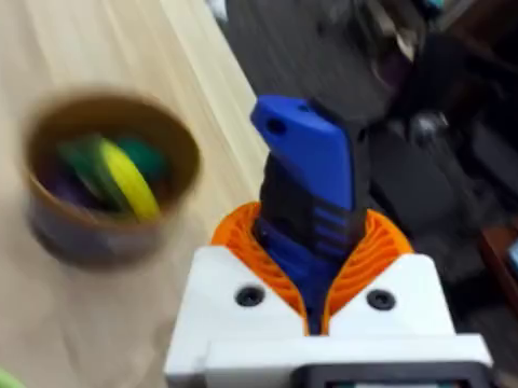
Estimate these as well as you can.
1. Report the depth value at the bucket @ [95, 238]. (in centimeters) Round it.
32 centimeters.
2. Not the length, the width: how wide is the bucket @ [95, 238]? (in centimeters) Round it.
13 centimeters.
